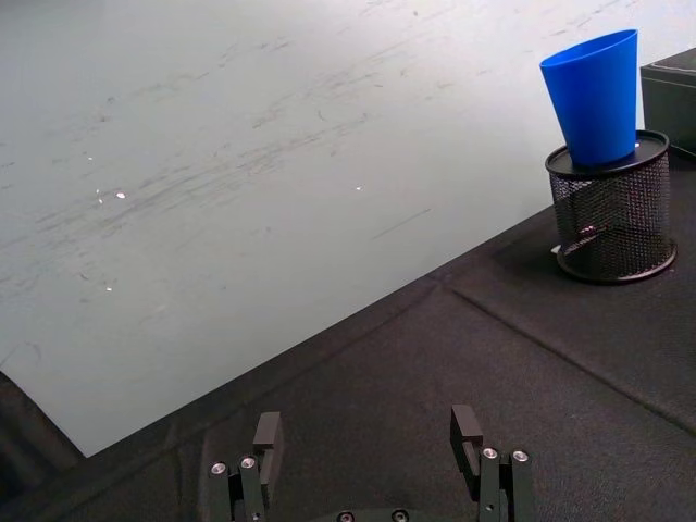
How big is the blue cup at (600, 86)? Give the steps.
Real span ≈ 9.4 cm
Edge pixels: (586, 42), (624, 156)
Span in pixels = √((624 − 586)² + (156 − 42)²) = 120 px
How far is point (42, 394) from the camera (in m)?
0.652
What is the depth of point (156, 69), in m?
0.566
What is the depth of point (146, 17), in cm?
54.5
